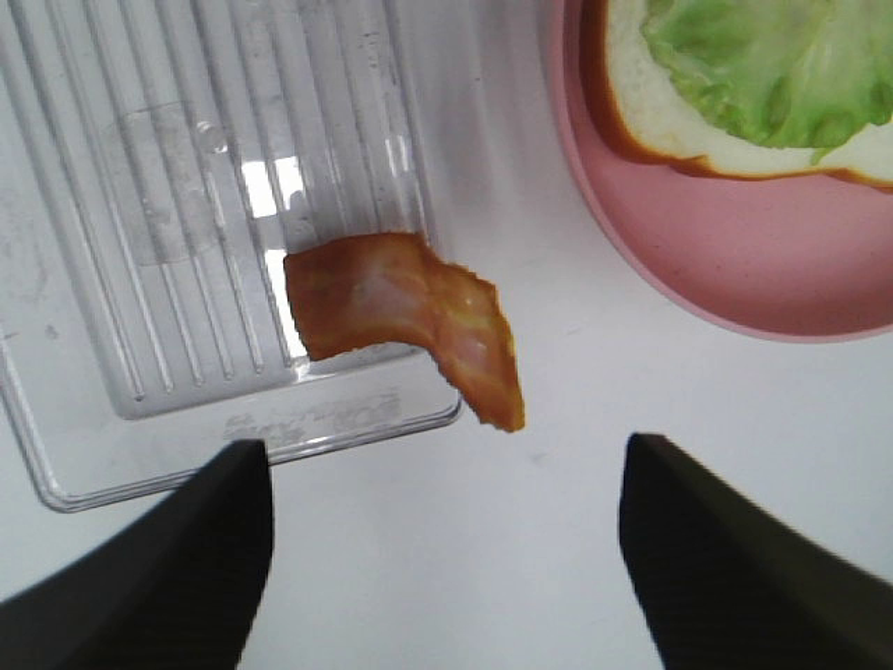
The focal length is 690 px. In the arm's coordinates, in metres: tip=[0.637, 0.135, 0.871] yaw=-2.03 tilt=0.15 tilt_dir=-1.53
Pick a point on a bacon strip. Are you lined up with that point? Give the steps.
Bacon strip: pixel (406, 314)
Spot straight below the gripper: (390, 287)
Error right in the image: about 0.006 m
Error up in the image: about -0.009 m
Image right, in the arm's axes = (cos(yaw), sin(yaw)) = (cos(-2.03), sin(-2.03)) = (-0.443, -0.896)
Image up, in the arm's axes = (-sin(yaw), cos(yaw)) = (0.896, -0.443)
Move = error right * image right + error up * image up = 0.006 * (-0.443, -0.896) + (-0.009) * (0.896, -0.443) = (-0.011, -0.001) m
New position = tip + move = (0.637, 0.135) + (-0.011, -0.001) = (0.626, 0.134) m
Length of the move = sqrt((-0.011)^2 + (-0.001)^2) = 0.011 m
Lined up (within 0.02 m)? 0.011 < 0.02, so yes
